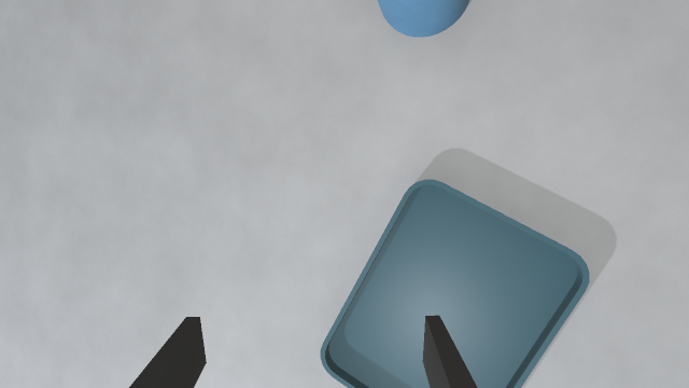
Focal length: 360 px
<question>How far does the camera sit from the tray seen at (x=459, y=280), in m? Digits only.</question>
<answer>0.266</answer>
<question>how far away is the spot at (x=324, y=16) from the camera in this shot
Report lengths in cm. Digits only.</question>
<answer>28.8</answer>
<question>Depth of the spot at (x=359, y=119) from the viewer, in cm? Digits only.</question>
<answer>28.4</answer>
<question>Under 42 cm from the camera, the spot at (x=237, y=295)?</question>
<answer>Yes</answer>
